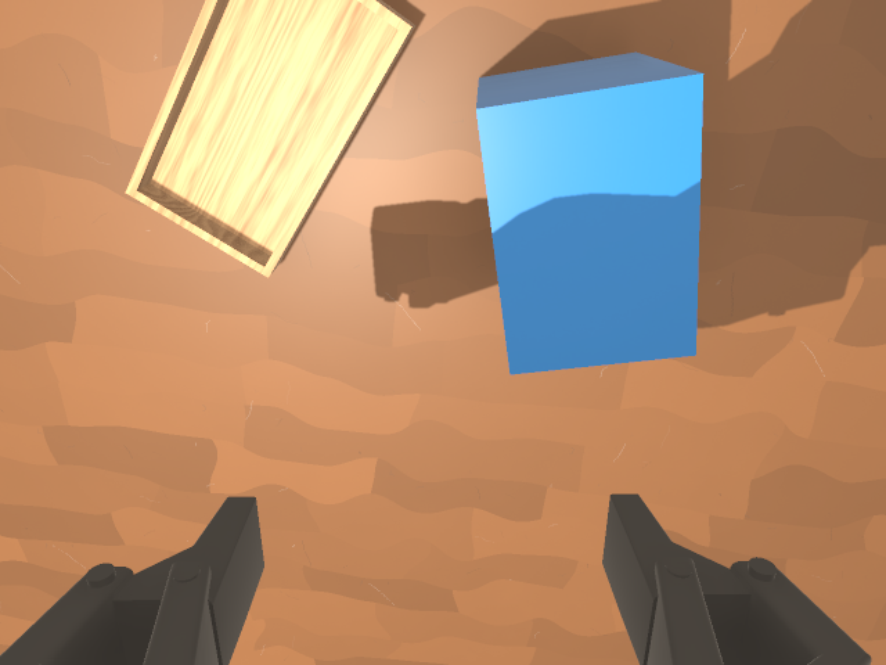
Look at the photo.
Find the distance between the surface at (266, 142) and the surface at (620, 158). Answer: 5 inches
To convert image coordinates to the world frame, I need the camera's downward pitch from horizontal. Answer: 62°
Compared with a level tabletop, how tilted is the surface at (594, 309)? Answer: 0°
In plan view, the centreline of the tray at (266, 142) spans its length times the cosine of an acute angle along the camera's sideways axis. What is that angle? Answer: 57°
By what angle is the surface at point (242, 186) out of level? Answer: 0°
